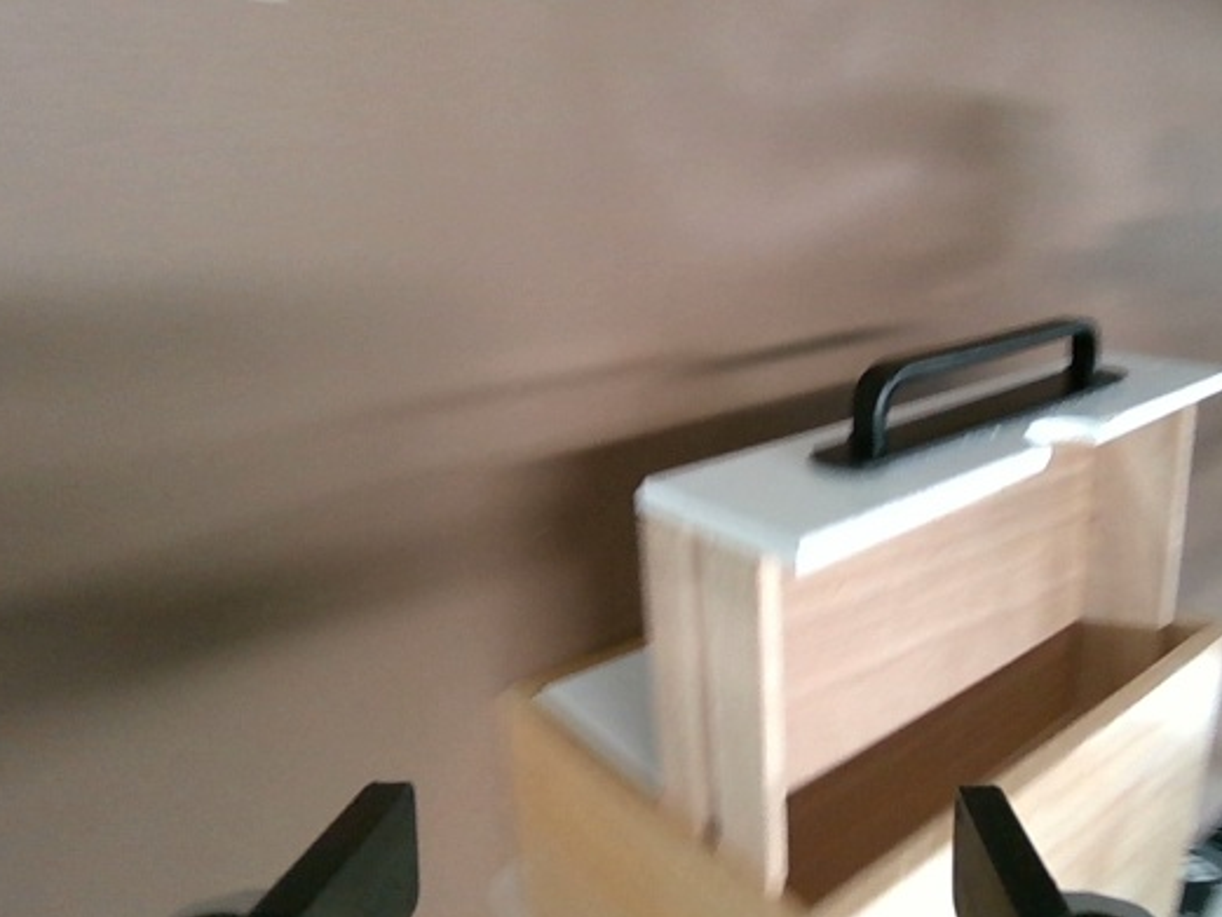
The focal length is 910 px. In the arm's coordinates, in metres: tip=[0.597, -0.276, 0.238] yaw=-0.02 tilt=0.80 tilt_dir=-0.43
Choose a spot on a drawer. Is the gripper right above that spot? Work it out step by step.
Drawer: at (927, 587)
Spot straight below the gripper: (253, 457)
Error right in the image ≈ 0.288 m
Error up in the image ≈ -0.130 m
Image right, in the arm's axes = (cos(yaw), sin(yaw)) = (cos(-0.02), sin(-0.02)) = (1.000, -0.020)
Image up, in the arm's axes = (-sin(yaw), cos(yaw)) = (0.020, 1.000)
Move = error right · image right + error up · image up = 0.288 · (1.000, -0.020) + (-0.130) · (0.020, 1.000) = (0.285, -0.136) m
New position = tip + move = (0.597, -0.276) + (0.285, -0.136) = (0.882, -0.412) m
Distance to move = √(0.285² + (-0.136)²) = 0.316 m
Lined up (within 0.02 m)? 0.316 ≥ 0.02, so no
